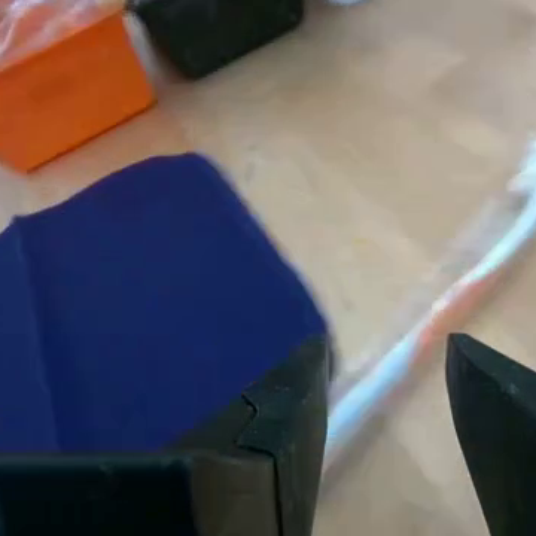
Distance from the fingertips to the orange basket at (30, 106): 241 millimeters.
